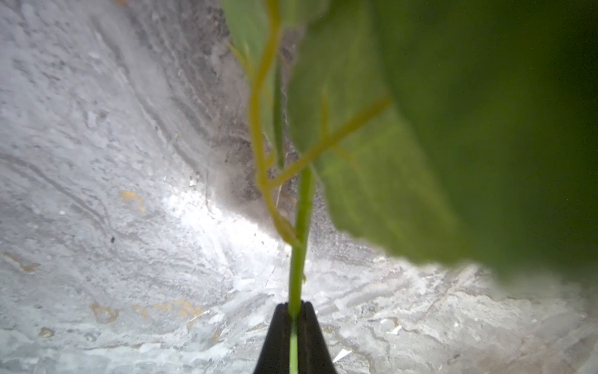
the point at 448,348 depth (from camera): 20.1 cm
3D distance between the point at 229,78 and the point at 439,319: 22.4 cm
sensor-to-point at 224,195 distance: 9.9 cm
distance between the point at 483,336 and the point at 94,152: 32.2 cm
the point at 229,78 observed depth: 7.9 cm
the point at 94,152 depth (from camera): 8.3 cm
